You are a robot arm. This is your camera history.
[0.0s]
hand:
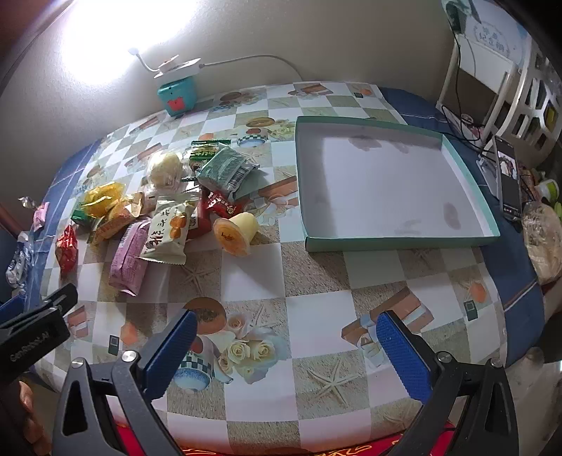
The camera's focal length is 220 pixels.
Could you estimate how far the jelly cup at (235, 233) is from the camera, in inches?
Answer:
Approximately 8.3 inches.
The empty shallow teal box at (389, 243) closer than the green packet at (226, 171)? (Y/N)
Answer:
Y
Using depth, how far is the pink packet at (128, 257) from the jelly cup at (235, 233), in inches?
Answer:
5.3 inches or so.
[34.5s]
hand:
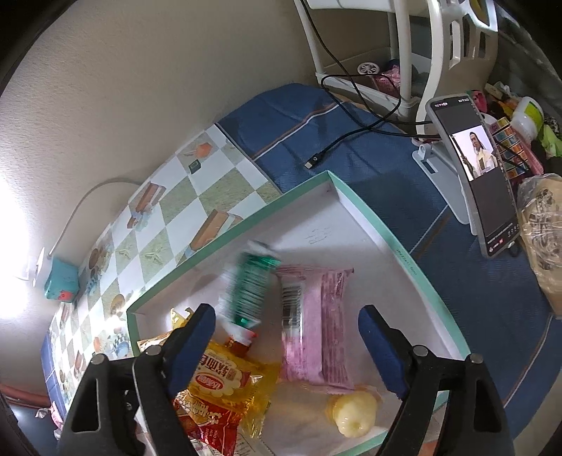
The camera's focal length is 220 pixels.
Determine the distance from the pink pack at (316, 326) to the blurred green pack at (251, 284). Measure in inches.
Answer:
Around 2.4 inches, point to point.
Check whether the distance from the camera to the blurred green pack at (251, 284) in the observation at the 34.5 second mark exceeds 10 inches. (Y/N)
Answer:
N
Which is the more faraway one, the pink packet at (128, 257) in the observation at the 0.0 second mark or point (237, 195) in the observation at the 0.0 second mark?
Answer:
It would be point (237, 195) in the observation at the 0.0 second mark.
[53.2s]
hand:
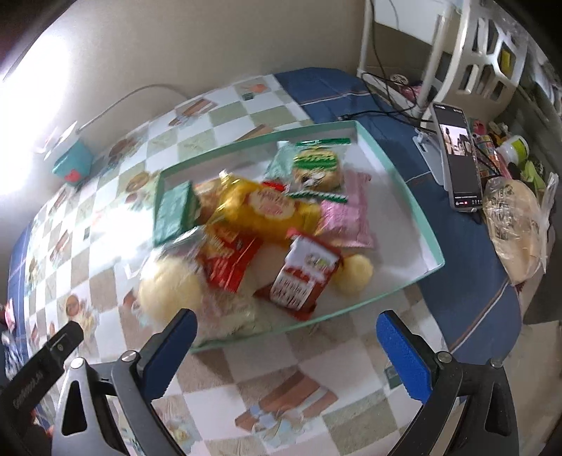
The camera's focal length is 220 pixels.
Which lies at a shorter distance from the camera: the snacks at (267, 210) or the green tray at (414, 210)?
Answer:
The snacks is closer to the camera.
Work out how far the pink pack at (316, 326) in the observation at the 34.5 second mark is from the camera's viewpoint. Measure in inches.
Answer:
I'd say 5.6 inches.
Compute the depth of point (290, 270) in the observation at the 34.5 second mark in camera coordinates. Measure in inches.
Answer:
About 7.1 inches.
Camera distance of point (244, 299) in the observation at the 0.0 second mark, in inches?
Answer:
8.4 inches from the camera.
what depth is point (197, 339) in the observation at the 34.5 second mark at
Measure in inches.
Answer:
3.4 inches, roughly.
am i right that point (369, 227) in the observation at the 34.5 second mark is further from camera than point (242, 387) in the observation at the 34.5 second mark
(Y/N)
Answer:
Y
